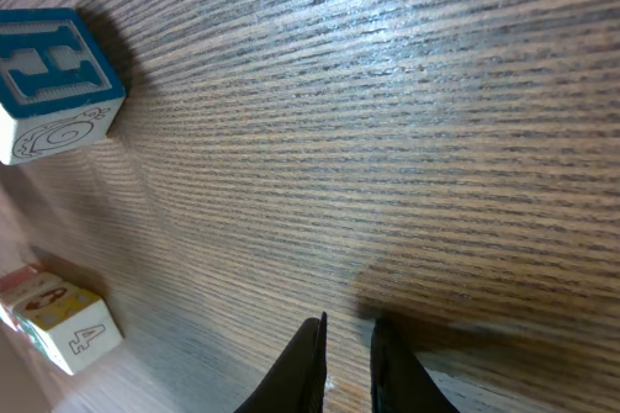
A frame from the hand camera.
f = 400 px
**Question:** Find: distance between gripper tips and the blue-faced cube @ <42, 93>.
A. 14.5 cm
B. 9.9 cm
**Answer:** B

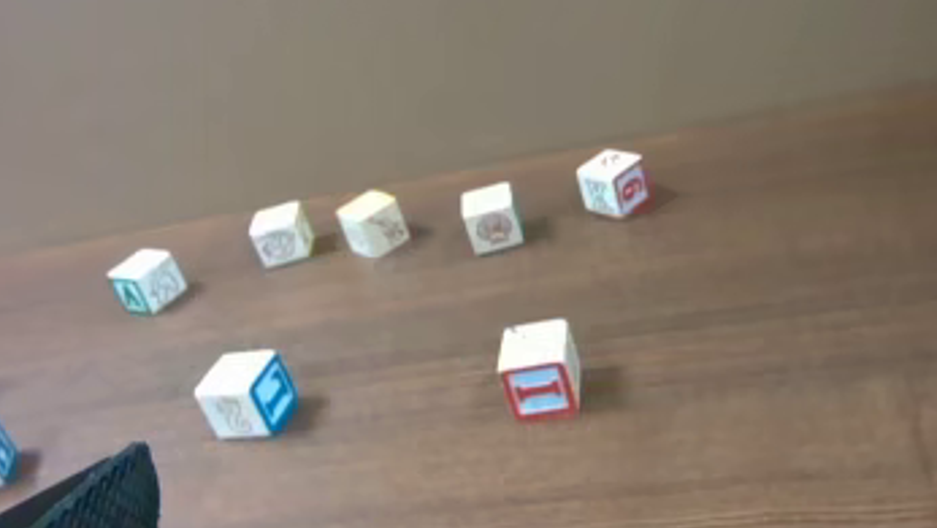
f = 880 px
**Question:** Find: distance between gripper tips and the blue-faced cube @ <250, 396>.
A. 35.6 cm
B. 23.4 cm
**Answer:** A

